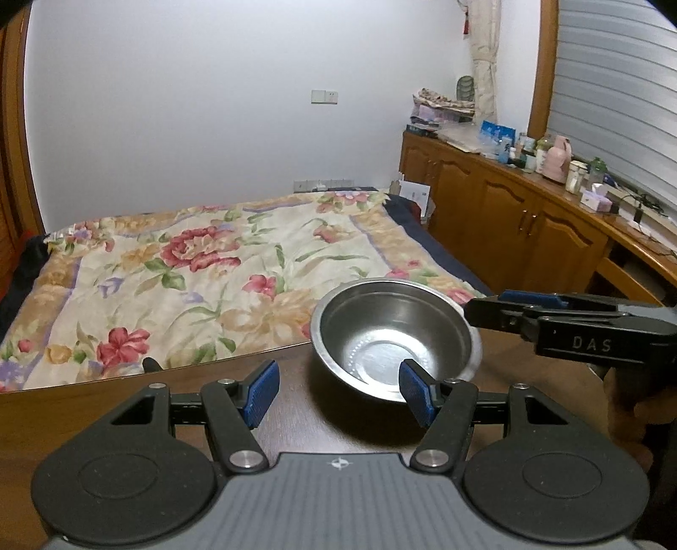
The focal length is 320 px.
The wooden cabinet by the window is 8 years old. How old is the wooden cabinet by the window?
8 years old
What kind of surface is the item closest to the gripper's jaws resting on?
It is resting on a brown wooden surface.
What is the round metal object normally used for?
A metal bowl like this is normally used for holding, mixing or washing food.
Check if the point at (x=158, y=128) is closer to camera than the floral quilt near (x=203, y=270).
No.
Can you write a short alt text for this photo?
A gripper with blue-tipped jaws reaches toward a shiny metal bowl on a table, with a floral cloth and wooden cabinets behind it.
